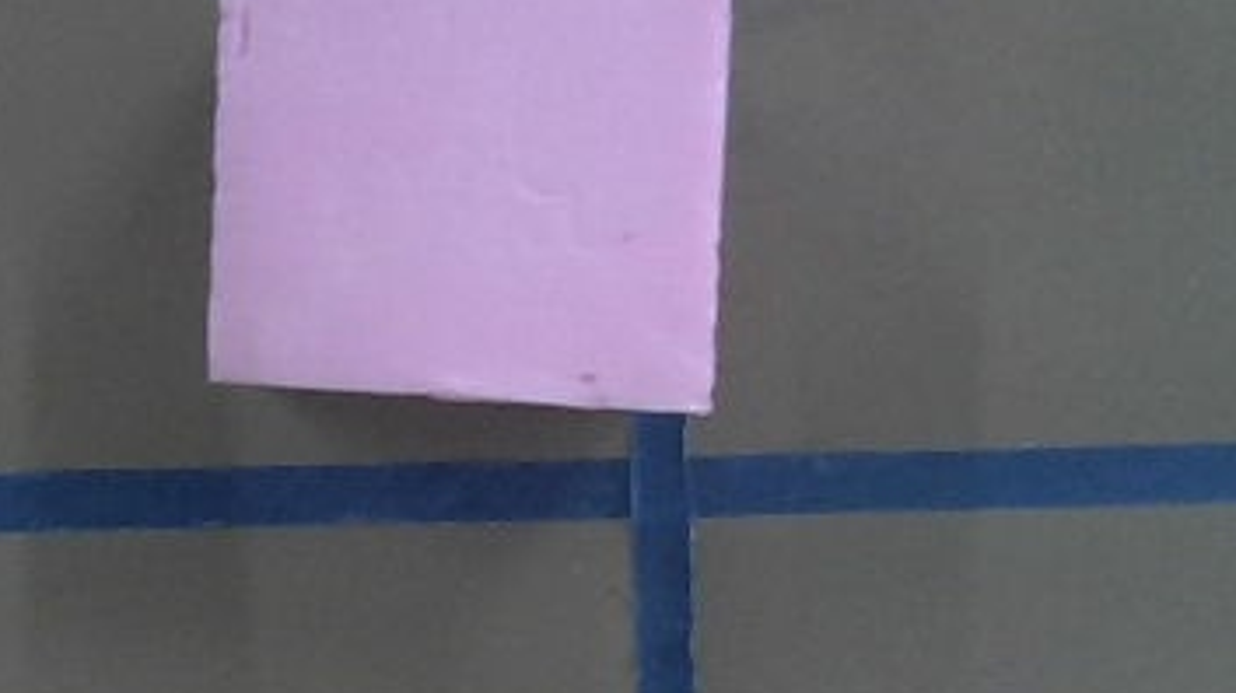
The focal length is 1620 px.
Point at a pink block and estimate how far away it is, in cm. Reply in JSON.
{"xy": [470, 99], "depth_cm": 19.7}
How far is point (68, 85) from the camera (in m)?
0.254
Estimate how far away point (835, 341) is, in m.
0.260
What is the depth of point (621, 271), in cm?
19.9
